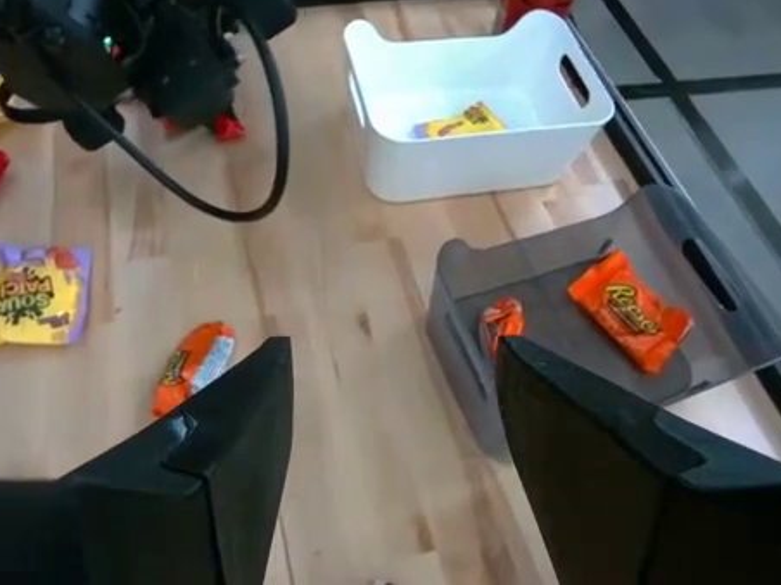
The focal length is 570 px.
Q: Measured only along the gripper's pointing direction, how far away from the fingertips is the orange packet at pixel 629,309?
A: about 27.4cm
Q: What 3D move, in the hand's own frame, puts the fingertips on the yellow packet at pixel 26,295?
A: left by 23.4cm, then down by 9.4cm, then forward by 25.2cm
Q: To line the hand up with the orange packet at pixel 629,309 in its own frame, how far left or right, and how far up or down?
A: right by 18.6cm, then down by 11.4cm
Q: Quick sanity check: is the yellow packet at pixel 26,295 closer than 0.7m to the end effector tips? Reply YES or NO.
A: YES
